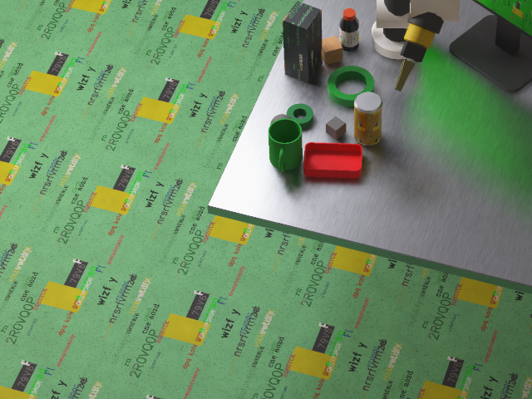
The camera is separated from the bottle located at 349,31 by 4.76 m.
The picture puts point 349,67 at a depth of 4.74 m.
The camera is separated from point 428,56 by 4.79 m.
Point 370,332 appears at a camera distance of 5.09 m.
